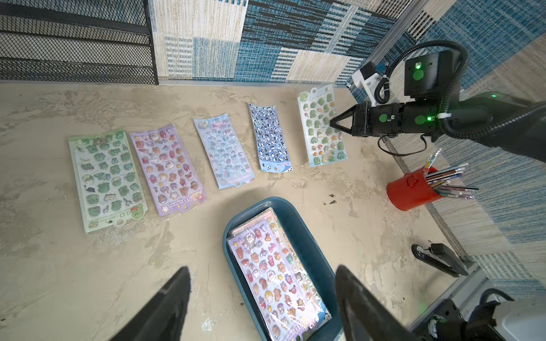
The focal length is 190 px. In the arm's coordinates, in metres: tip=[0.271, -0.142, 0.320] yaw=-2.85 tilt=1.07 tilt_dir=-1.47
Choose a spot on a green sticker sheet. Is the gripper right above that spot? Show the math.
Green sticker sheet: at (112, 203)
Where the gripper would land: (209, 289)
Error right in the image ~ -0.192 m
Error up in the image ~ 0.126 m
Image right, in the arm's axes = (cos(yaw), sin(yaw)) = (cos(-2.85), sin(-2.85)) = (-0.958, -0.287)
Image up, in the arm's axes = (-sin(yaw), cos(yaw)) = (0.287, -0.958)
Move = error right * image right + error up * image up = -0.192 * (-0.958, -0.287) + 0.126 * (0.287, -0.958) = (0.220, -0.066) m
New position = tip + move = (0.271, -0.142) + (0.220, -0.066) = (0.491, -0.208) m
Length of the move = sqrt(0.220**2 + (-0.066)**2) = 0.230 m
Lined up (within 0.02 m)? 0.230 >= 0.02, so no
